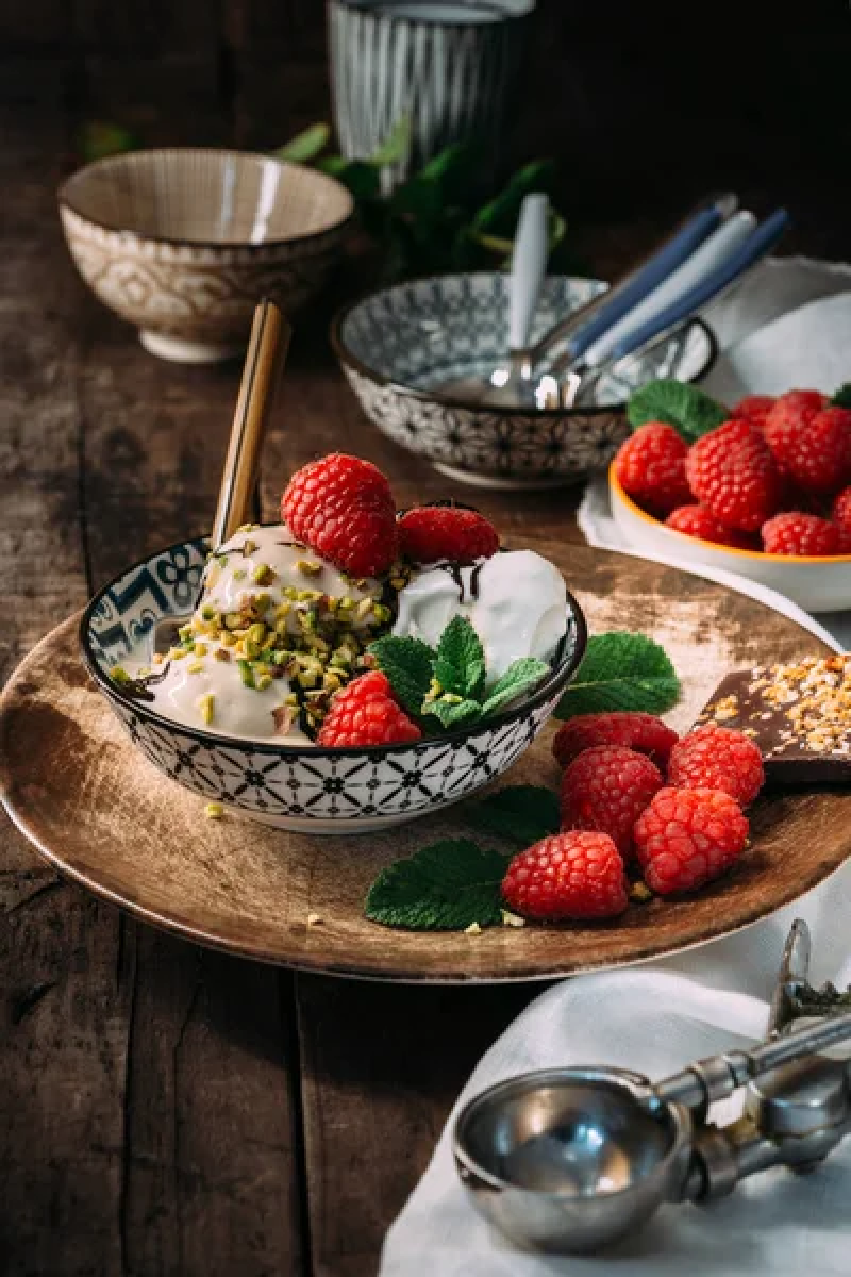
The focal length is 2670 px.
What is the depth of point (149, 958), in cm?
62.2
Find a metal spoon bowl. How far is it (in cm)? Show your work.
Pixel: (571, 1156)
Edge pixels: (456, 1163), (688, 1150)
Span in the image = sqrt((688 - 456)^2 + (1163 - 1150)^2) = 232 px
Real span ≈ 4.6 cm
Depth = focal length * real span / span in the image = 2670 * 4.6 / 232 = 52.9 cm
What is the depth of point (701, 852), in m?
0.618
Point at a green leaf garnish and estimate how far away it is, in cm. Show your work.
Pixel: (439, 888)
Edge pixels: (366, 903), (503, 875)
Span in the image = sqrt((503 - 366)^2 + (903 - 875)^2) = 140 px
Real span ≈ 3.2 cm
Depth = focal length * real span / span in the image = 2670 * 3.2 / 140 = 61.0 cm
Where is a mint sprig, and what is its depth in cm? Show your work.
Pixel: (452, 677)
Edge pixels: (379, 667), (539, 682)
Span in the image = sqrt((539 - 379)^2 + (682 - 667)^2) = 161 px
Real span ≈ 3.8 cm
Depth = focal length * real span / span in the image = 2670 * 3.8 / 161 = 63.0 cm
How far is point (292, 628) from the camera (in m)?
0.634
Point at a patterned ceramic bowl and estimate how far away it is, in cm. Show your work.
Pixel: (298, 767)
Edge pixels: (86, 660), (490, 780)
Span in the image = sqrt((490 - 86)^2 + (780 - 660)^2) = 421 px
Real span ≈ 9.8 cm
Depth = focal length * real span / span in the image = 2670 * 9.8 / 421 = 62.2 cm
